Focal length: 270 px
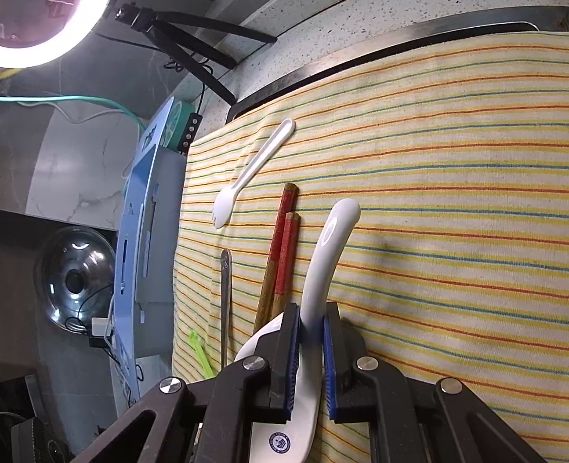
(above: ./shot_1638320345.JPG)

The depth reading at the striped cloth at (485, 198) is 80 millimeters.
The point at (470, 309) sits 79 millimeters from the camera.
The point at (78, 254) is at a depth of 613 millimeters.
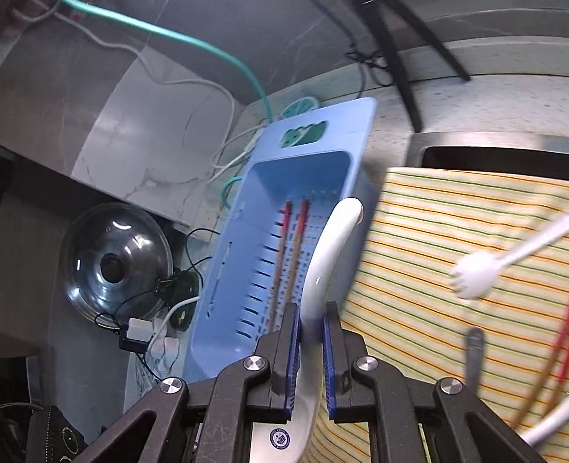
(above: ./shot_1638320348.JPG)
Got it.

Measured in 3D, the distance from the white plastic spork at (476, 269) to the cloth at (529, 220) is 55 millimeters.
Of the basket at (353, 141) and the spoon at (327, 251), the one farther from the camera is the basket.
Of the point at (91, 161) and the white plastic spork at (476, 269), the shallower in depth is the white plastic spork at (476, 269).
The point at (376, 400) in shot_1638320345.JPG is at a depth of 60 millimeters.
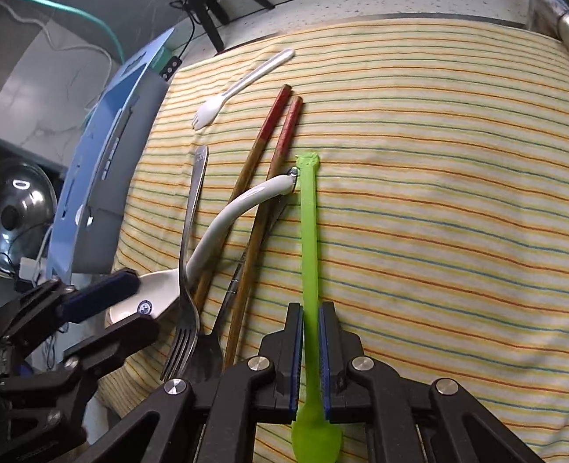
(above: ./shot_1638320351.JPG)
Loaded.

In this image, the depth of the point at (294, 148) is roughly 161 millimeters.
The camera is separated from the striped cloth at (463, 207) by 103 millimeters.
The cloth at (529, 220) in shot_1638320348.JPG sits 131 millimeters from the camera.
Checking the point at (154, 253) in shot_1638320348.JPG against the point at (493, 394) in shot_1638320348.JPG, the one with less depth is the point at (493, 394) in shot_1638320348.JPG.
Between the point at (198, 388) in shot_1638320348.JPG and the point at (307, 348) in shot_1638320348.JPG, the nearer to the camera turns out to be the point at (198, 388) in shot_1638320348.JPG.
